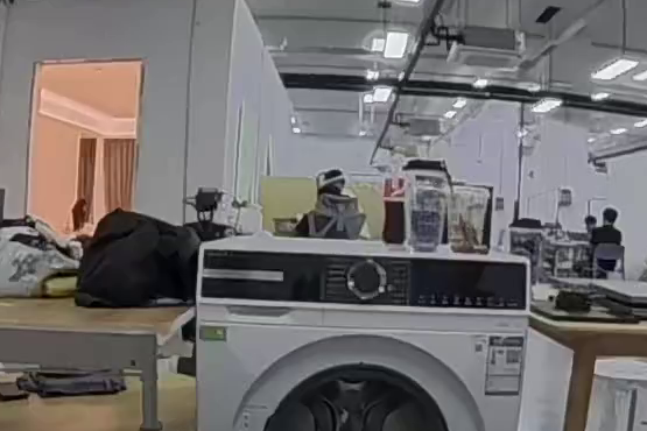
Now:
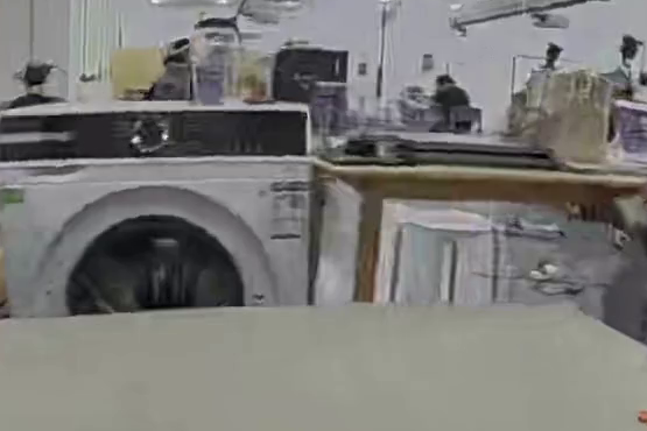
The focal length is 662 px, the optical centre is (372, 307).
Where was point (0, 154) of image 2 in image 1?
[203, 289]
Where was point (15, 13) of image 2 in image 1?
[171, 135]
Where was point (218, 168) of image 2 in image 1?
[434, 319]
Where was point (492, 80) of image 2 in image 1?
[635, 217]
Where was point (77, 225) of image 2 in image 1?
[281, 369]
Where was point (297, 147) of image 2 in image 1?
[517, 301]
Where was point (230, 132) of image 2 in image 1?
[447, 282]
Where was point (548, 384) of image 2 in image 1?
out of view
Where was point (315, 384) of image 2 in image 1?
out of view
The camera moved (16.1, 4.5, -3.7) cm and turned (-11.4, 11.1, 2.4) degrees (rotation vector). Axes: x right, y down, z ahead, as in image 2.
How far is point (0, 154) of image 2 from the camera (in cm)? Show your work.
Same point in image 1: (203, 289)
Lens distortion: too large to triangulate
Estimated depth ≈ 104.6 cm
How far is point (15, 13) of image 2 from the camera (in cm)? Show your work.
Same point in image 1: (171, 135)
Lens distortion: too large to triangulate
Estimated depth ≈ 490.7 cm
